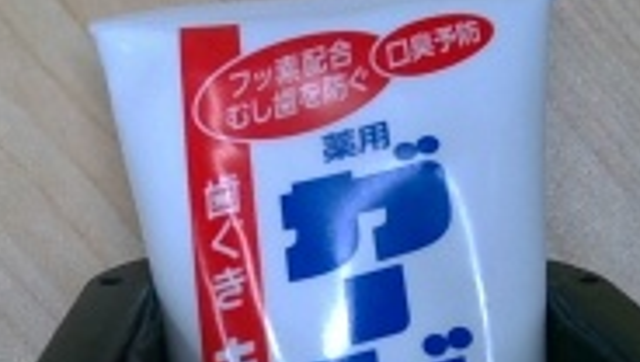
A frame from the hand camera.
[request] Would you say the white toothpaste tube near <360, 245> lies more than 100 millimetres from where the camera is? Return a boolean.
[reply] False
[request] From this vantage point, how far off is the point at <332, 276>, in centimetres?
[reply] Approximately 7.8 centimetres
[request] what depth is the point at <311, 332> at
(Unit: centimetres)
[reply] Approximately 7.7 centimetres
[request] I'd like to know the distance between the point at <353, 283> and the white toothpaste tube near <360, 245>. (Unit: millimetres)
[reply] Approximately 4 millimetres
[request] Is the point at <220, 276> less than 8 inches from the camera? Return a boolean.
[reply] True
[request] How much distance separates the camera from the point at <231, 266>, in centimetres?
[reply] Approximately 7.8 centimetres
